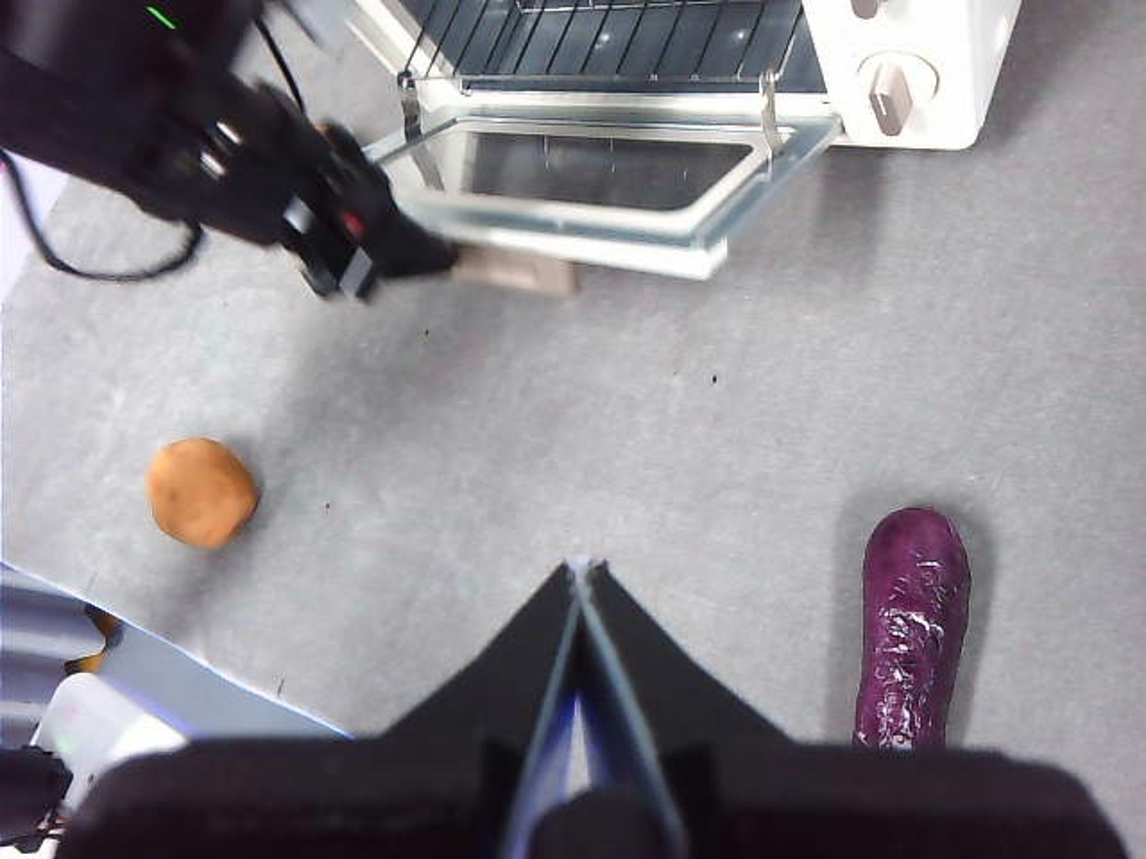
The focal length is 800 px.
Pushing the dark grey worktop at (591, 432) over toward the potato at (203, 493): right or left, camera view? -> left
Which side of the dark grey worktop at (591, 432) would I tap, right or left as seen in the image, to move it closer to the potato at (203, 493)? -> right
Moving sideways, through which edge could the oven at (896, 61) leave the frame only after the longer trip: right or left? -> left
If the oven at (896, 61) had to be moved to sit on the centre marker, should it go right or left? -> left
